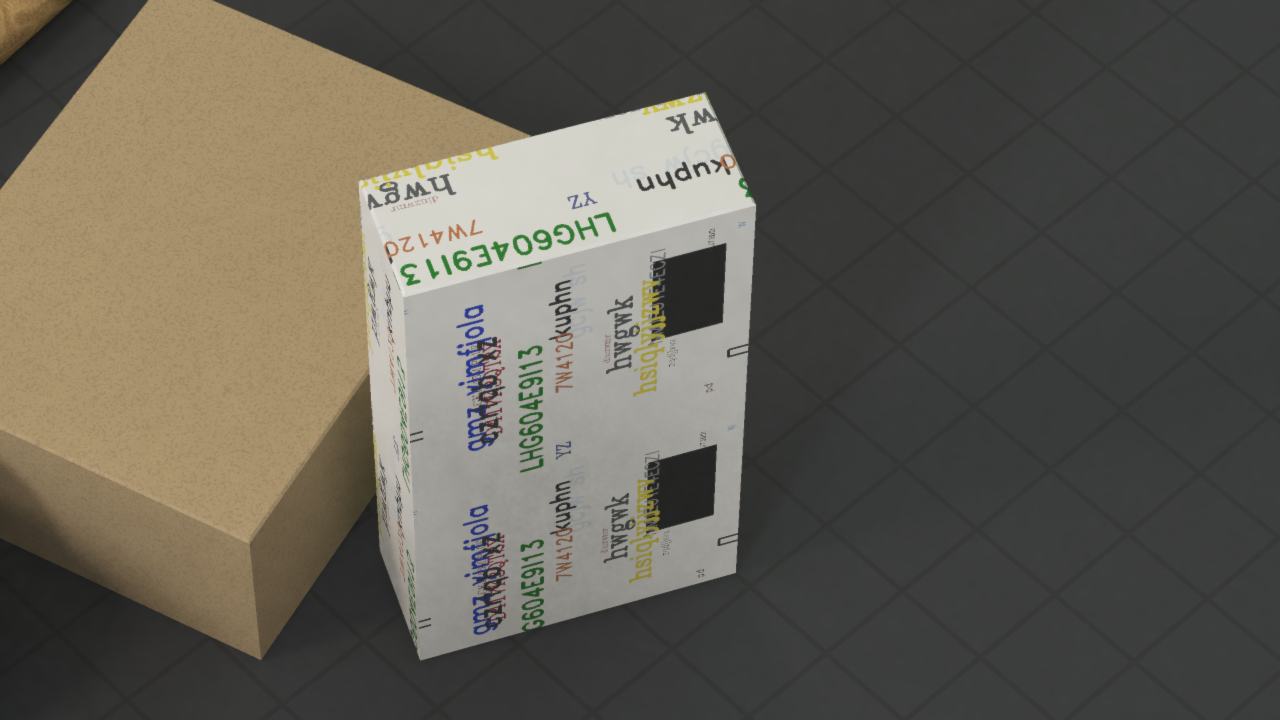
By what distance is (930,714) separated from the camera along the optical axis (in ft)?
4.32

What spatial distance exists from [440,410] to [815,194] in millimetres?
235

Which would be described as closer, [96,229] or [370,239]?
[370,239]

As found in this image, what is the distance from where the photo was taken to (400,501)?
128.1cm

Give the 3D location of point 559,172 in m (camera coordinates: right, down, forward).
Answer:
(-0.021, -0.049, 1.206)

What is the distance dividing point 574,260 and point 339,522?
17.6 centimetres

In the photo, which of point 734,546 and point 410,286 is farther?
point 734,546

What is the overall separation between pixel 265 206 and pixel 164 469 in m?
0.10

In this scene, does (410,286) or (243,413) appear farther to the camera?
(243,413)

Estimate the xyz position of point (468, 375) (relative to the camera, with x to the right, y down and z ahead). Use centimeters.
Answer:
(-4.5, 0.4, 122.0)

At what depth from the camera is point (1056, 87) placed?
1.45m

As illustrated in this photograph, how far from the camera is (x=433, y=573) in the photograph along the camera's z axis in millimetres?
1290

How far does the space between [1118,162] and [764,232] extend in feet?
0.38

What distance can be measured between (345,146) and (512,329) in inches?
6.51

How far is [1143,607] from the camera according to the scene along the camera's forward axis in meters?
1.34

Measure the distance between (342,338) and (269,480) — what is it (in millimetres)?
53

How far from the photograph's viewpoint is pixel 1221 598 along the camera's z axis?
1341 mm

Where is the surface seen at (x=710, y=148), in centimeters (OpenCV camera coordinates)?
(1.9, -5.6, 121.2)

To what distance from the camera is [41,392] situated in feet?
4.27

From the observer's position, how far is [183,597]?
51.88 inches

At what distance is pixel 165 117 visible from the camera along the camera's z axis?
136.2cm
